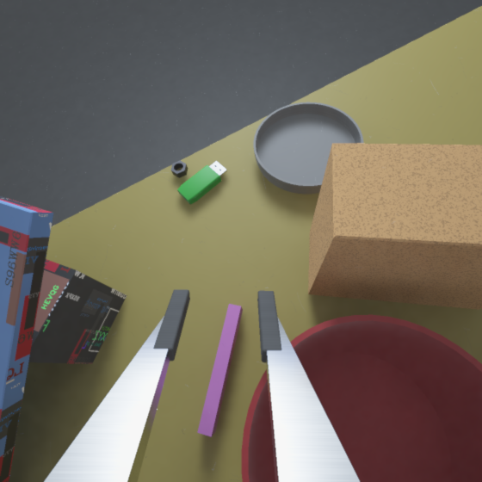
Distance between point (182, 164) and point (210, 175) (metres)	0.03
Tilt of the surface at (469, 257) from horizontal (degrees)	90
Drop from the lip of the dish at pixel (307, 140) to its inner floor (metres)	0.01
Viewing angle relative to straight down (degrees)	25
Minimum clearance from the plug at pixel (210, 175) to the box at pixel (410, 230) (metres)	0.09
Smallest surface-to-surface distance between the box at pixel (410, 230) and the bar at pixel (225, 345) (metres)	0.05
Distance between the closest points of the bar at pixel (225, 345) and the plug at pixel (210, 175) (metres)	0.09
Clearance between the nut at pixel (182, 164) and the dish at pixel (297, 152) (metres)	0.06
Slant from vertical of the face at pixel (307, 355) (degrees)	27
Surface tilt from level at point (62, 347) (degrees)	90
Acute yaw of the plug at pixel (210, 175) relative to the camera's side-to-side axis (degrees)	43
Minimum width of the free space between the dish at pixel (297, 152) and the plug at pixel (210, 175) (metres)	0.03
